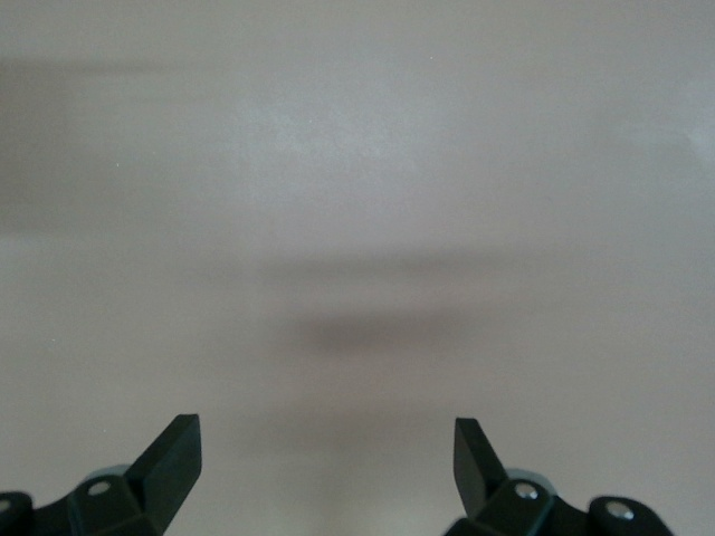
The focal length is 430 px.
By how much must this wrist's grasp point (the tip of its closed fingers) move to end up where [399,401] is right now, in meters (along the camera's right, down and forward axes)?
(0.063, 0.117, 0.415)

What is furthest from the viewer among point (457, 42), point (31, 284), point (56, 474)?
point (56, 474)

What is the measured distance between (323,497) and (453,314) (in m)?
0.32

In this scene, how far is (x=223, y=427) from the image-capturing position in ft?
1.91

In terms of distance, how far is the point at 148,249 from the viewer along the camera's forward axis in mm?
539

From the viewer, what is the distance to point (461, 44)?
503mm

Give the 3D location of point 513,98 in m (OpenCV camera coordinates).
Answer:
(0.183, -0.205, 0.515)

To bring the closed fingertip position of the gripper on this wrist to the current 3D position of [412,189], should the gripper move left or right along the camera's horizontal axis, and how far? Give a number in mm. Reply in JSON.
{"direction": "right", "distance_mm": 75}

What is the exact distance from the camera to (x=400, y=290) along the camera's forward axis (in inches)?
21.77

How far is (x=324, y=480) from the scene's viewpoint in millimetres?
598

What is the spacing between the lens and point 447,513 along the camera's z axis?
61.1cm

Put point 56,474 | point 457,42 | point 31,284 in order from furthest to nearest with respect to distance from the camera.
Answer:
point 56,474
point 31,284
point 457,42

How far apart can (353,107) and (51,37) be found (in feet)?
1.17

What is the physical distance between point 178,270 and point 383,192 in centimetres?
27.6

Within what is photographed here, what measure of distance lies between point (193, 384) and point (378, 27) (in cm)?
50.2

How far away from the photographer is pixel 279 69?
19.90 inches

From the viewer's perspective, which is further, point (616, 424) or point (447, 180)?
point (616, 424)

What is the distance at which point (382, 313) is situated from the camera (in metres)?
0.56

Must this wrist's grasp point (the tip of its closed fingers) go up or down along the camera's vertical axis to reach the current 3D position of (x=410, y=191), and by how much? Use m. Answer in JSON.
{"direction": "up", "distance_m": 0.156}

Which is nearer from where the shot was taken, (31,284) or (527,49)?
(527,49)

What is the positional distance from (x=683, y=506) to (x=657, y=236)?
0.40 m

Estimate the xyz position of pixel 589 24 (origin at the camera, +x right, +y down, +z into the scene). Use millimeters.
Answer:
(268, -288, 501)

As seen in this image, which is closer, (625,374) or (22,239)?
(22,239)

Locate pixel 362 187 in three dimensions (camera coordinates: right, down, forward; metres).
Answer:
(0.003, -0.101, 0.530)

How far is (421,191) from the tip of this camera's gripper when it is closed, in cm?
40.9

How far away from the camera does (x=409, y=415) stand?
0.58 m

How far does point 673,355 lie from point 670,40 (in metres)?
0.40
